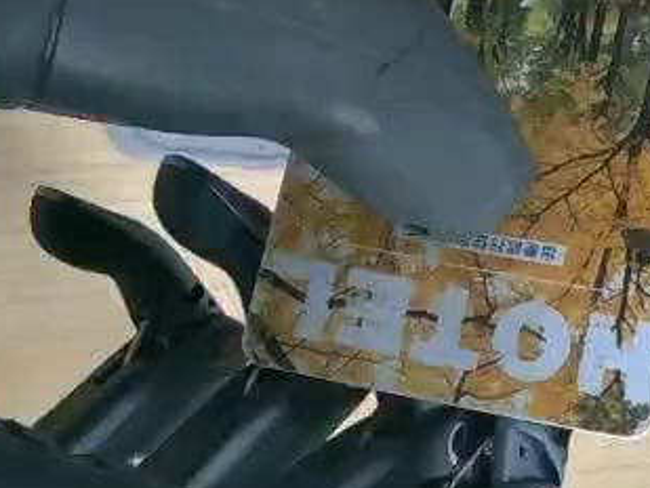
Measure how far point [398, 364] and point [587, 146] are from each other.
A) 2.4 centimeters
B) 1.4 centimeters
C) 3.9 centimeters
D) 0.9 centimeters
Answer: C)
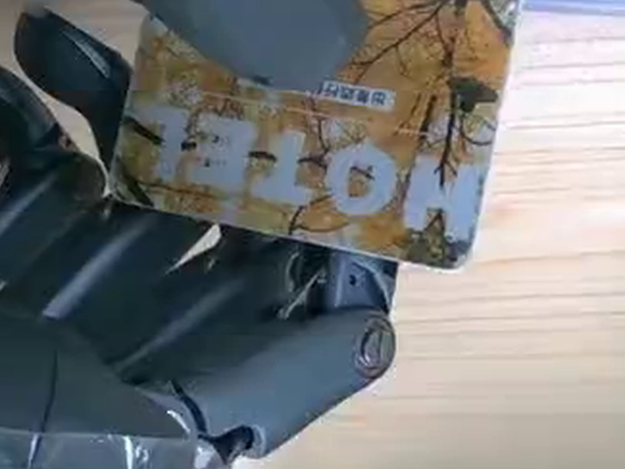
Measure how far point [439, 246] and point [518, 335] are from each other.
A) 32.3 centimeters
B) 20.6 centimeters
C) 13.1 centimeters
D) 8.3 centimeters
Answer: C)
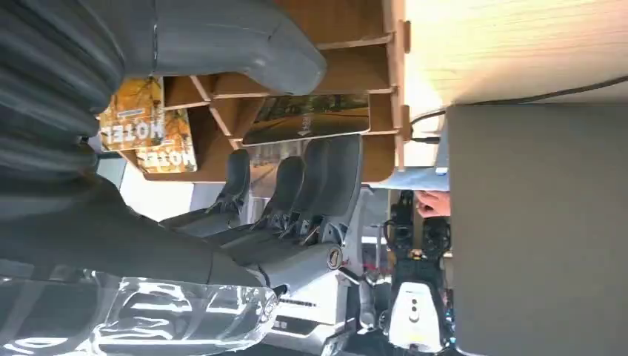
Measure how far point [231, 91] and point [357, 150] are from each other.
A) 11.5 centimeters
B) 8.1 centimeters
Answer: B)
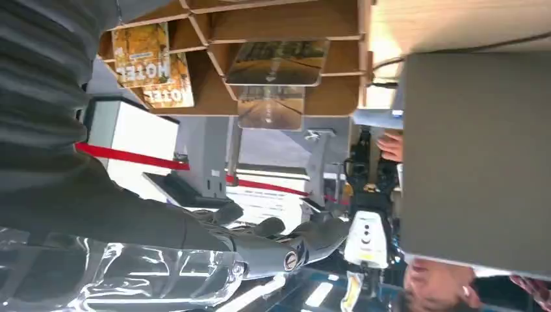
Measure how far point [222, 144] and point [389, 251] are from each other.
A) 130.6 centimeters
B) 77.2 centimeters
C) 45.7 centimeters
Answer: A)
